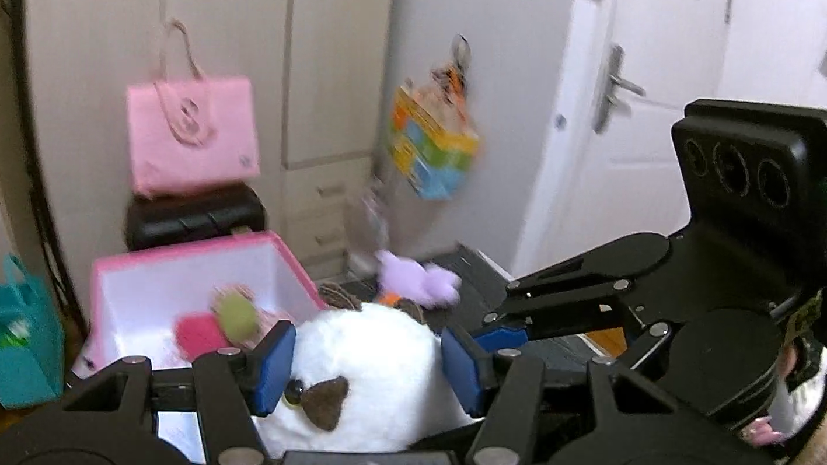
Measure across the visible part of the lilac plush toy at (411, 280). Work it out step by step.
True size: about 10.5 cm
Edge pixels: (378, 273), (458, 291)
Size in pixels = sqrt((458 - 378)^2 + (291 - 273)^2) = 82 px
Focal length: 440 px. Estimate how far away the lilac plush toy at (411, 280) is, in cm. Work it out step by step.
Distance from the camera = focal length * true size / size in pixels = 440 * 10.5 / 82 = 56.3 cm
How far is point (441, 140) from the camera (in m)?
1.037
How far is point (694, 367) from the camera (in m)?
0.100
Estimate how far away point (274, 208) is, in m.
1.362
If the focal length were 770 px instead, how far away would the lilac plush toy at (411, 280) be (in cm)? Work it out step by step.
Distance from the camera = focal length * true size / size in pixels = 770 * 10.5 / 82 = 98.6 cm
